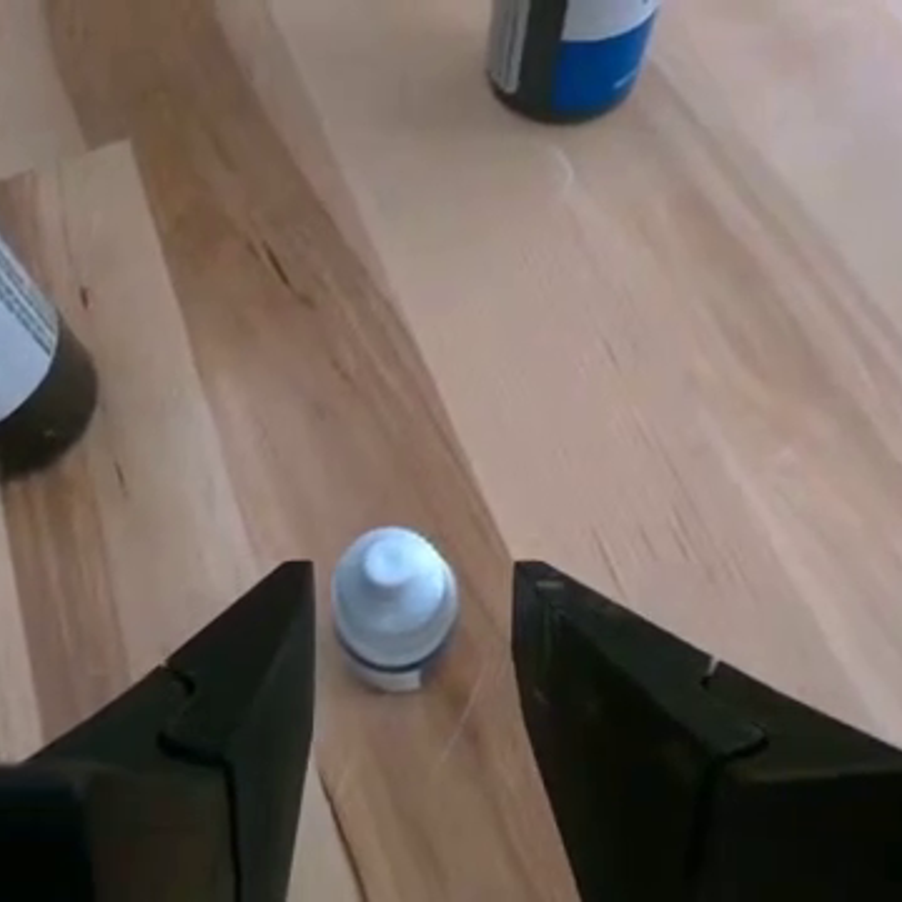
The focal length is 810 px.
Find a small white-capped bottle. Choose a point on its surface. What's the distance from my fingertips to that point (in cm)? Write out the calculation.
Where the fingertips would meet: pixel (422, 591), depth ~ 10.9 cm
Small white-capped bottle: pixel (394, 587), depth ~ 10.5 cm
Forward = object depth - fingertip depth = 10.5 - 10.9 = -0.4 cm
Right of the fingertips ~ -0.4 cm
Down from the fingertips ~ -0.1 cm
Straight-line distance = sqrt(forward**2 + right**2 + down**2) = sqrt((-0.4)**2 + (-0.4)**2 + (-0.1)**2) = 0.6 cm
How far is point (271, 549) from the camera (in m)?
0.15
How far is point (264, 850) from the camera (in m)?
0.07
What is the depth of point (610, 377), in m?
0.16
